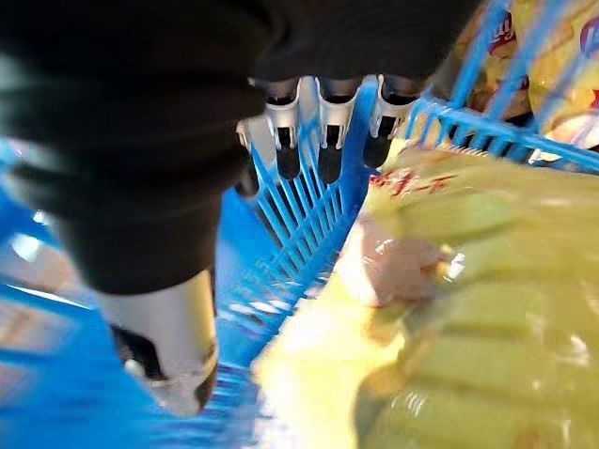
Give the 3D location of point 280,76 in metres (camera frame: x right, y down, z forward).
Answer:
(-0.005, -0.038, 0.079)

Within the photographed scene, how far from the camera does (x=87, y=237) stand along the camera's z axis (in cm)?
5.1

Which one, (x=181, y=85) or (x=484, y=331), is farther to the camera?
(x=484, y=331)

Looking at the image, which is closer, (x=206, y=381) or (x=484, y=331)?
(x=206, y=381)

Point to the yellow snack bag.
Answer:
(449, 309)

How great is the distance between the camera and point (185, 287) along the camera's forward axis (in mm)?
64

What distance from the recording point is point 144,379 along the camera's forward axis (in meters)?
0.07

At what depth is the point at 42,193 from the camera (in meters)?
0.05

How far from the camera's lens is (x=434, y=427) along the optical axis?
0.12 m

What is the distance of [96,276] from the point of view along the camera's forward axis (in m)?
0.06

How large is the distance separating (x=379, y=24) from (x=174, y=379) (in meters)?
0.09

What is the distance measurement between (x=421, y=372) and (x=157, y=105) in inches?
5.61

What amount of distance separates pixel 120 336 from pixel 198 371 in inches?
0.81

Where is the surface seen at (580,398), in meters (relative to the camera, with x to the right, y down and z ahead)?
(0.097, 0.060, 0.102)

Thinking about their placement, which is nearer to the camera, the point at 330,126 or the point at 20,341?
the point at 20,341

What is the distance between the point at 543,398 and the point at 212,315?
12.0 cm

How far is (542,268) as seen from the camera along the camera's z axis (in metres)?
0.13

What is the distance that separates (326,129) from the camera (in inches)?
6.28
